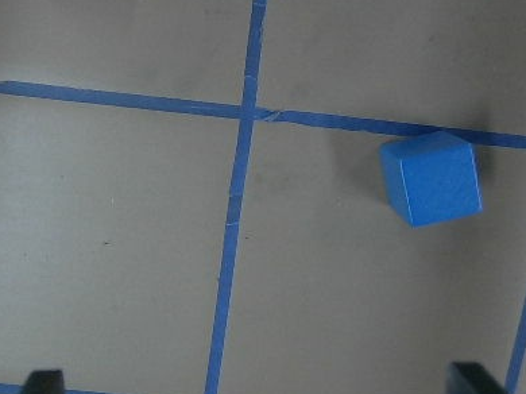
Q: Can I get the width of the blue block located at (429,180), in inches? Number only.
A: 2.6
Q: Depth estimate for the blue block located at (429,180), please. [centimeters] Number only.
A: 41.4
